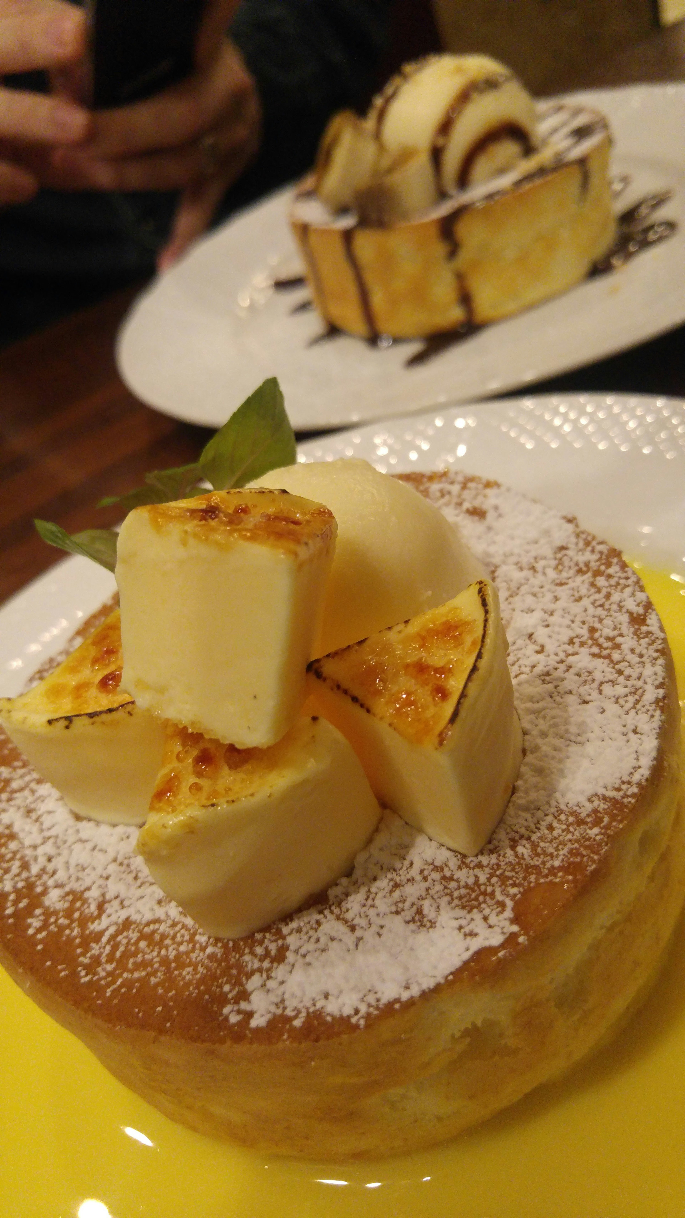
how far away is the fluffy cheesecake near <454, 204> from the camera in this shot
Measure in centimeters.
33.7
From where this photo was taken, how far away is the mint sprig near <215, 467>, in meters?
0.214
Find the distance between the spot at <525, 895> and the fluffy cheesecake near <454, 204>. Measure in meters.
0.233
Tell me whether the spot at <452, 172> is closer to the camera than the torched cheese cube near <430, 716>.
no
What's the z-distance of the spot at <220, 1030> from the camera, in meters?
0.171
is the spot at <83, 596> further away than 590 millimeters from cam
no
